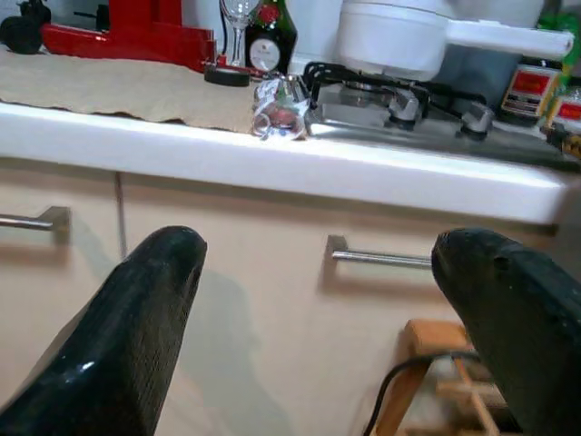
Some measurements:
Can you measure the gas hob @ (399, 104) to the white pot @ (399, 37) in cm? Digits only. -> 21.8
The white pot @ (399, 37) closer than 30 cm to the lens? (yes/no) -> No
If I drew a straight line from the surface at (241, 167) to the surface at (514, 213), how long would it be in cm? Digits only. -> 23.1
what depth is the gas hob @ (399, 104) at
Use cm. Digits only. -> 38.3
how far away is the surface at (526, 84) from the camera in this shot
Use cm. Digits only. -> 58.9
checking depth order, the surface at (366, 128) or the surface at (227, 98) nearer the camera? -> surface at (366, 128)
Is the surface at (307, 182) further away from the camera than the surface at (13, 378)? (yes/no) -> No
